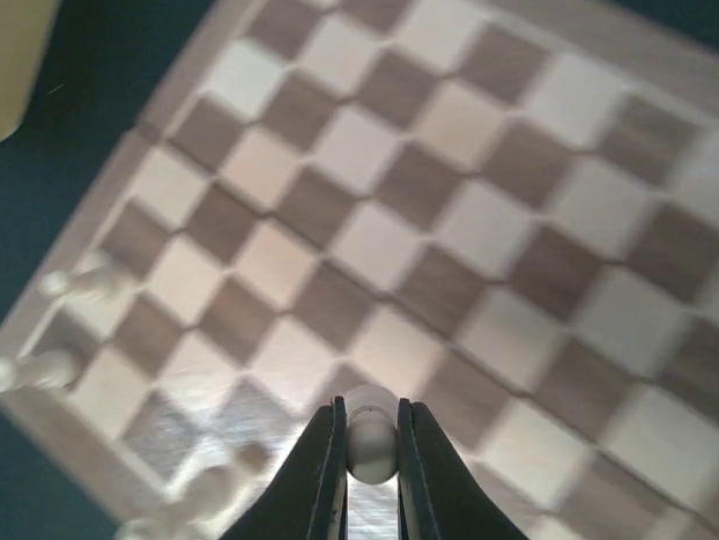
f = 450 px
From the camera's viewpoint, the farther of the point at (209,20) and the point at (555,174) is the point at (209,20).
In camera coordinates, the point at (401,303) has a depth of 0.176 m.
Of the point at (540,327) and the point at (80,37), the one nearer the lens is the point at (540,327).
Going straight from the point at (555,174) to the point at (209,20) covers 0.167 m.
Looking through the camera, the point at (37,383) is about 0.188 m away.
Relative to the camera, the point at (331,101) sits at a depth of 0.190 m.
